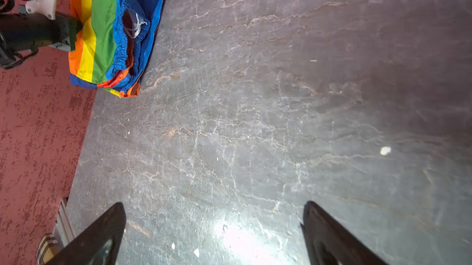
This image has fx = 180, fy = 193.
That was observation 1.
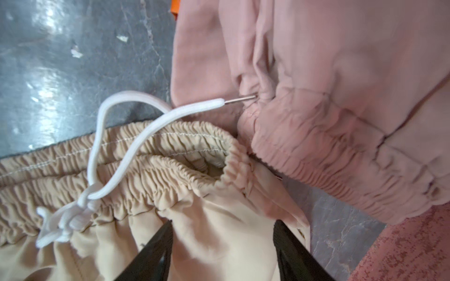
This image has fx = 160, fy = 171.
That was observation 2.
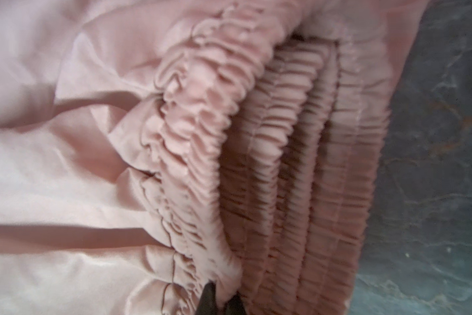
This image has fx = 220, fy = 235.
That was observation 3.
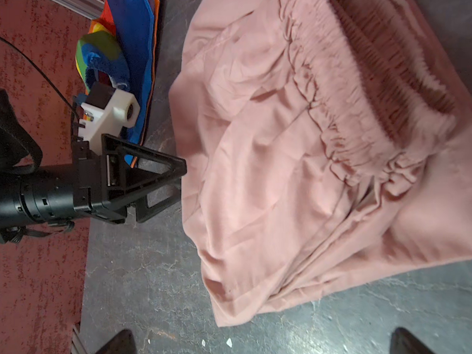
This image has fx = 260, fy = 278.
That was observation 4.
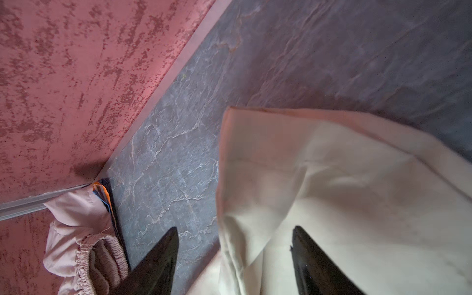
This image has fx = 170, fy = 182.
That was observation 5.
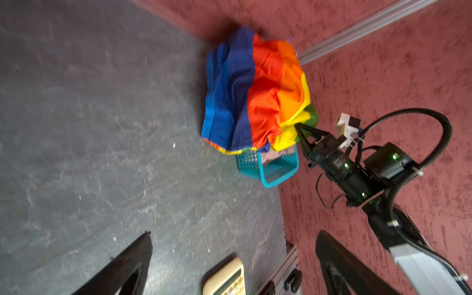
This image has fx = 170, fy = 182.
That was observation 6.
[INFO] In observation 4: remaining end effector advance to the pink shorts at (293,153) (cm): 13.1
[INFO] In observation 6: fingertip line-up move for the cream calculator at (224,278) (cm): 2.0 to the left, 34.7 down
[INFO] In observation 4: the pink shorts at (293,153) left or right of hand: right
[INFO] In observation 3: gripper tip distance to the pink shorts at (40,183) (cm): 10.6
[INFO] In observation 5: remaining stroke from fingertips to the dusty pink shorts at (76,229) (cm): 17.4
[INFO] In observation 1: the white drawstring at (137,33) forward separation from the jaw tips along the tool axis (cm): 35.0
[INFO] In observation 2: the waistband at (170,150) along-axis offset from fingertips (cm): 3.7
